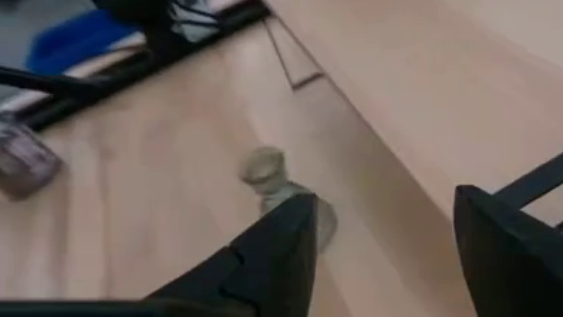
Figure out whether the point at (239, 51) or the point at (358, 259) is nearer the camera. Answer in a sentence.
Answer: The nearer one is the point at (358, 259).
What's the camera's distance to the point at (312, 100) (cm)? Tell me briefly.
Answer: 55.6 centimeters, roughly.
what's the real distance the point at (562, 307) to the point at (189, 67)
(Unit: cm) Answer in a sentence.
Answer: The distance is about 71.3 centimeters.
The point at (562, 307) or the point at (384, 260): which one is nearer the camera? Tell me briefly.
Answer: Looks like the point at (562, 307).
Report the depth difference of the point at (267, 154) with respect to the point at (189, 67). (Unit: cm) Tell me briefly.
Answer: Looks like -36.0 centimeters.
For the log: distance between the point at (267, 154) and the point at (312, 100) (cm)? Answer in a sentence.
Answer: It comes to 20.3 centimeters.
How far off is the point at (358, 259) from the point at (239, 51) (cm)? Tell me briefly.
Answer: Around 43.0 centimeters, point to point.
